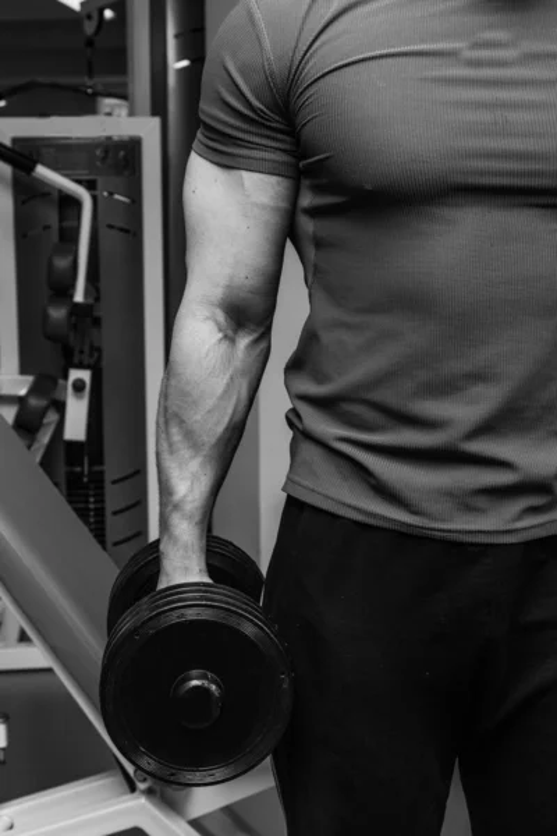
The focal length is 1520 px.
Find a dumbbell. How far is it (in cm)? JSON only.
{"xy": [192, 672], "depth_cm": 154.0}
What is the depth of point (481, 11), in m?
1.431
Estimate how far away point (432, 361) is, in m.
1.460
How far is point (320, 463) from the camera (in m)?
1.523
